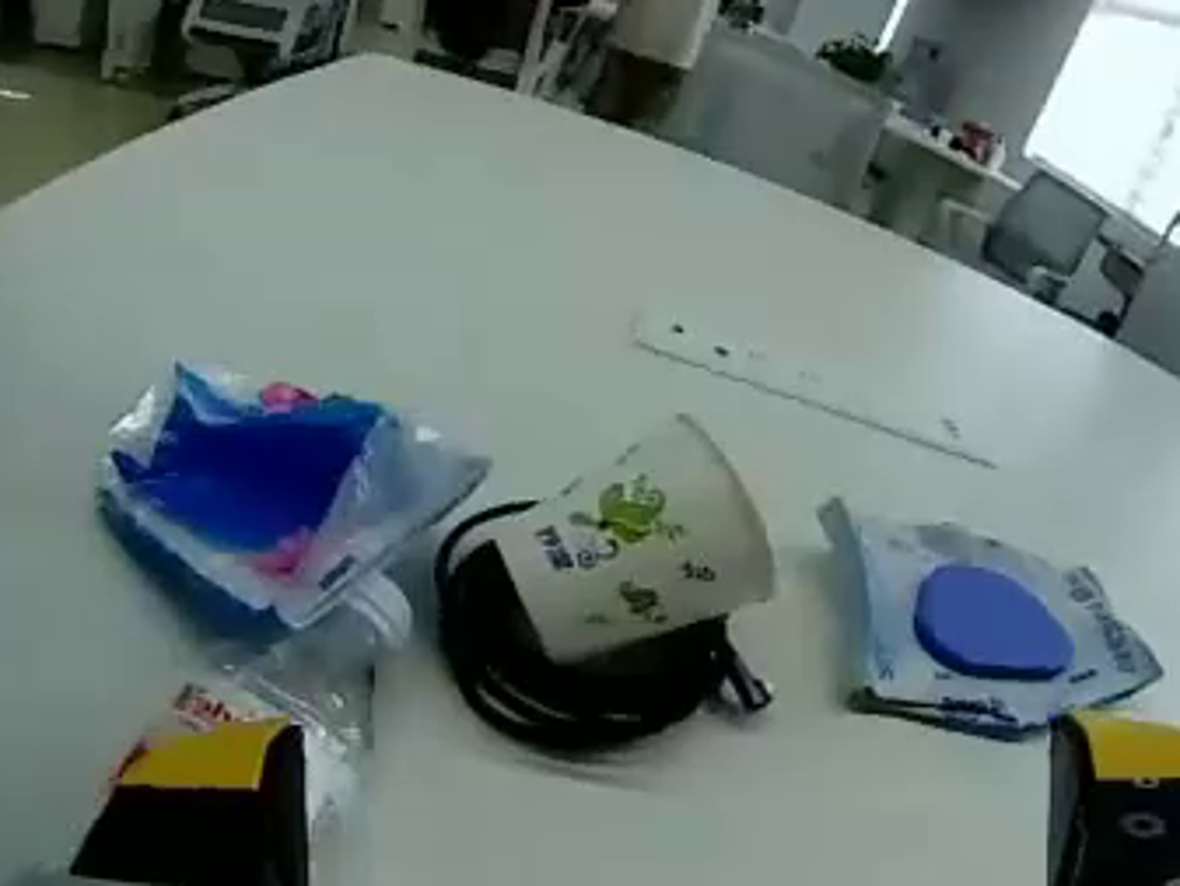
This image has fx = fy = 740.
object width the paper cup @ x=649, y=544 = 7.9 cm
